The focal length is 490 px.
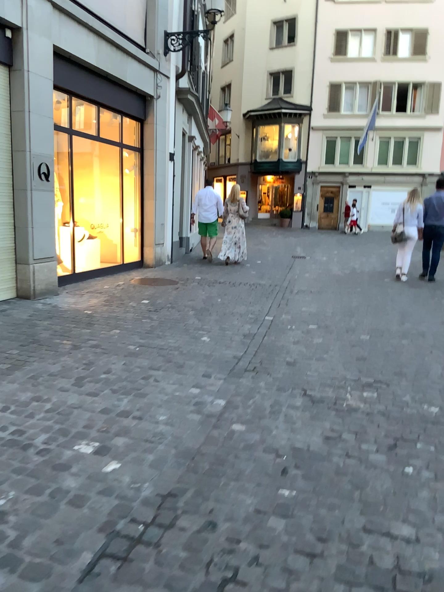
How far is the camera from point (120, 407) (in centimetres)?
313

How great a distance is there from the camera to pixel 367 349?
4398mm

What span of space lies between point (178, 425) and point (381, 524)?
1.30 meters

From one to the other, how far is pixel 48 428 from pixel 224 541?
1344 mm

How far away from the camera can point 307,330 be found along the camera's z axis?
16.4 feet

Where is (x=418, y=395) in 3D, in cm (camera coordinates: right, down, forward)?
(137, 73, 340)

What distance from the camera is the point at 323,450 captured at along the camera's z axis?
8.63 feet

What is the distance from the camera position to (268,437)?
2791mm

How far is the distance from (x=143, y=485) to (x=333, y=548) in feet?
2.95

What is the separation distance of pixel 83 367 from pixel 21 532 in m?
1.87

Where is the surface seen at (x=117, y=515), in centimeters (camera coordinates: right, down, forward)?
(-44, 96, 208)

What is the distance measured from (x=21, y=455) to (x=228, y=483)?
1.07m

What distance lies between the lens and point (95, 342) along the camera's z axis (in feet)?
14.4

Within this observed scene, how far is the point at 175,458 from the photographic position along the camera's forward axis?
2.56 m

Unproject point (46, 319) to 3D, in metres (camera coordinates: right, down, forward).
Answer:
(-1.76, 0.30, 4.95)

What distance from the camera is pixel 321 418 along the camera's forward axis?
3.03 meters

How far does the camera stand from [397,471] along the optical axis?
2434 mm
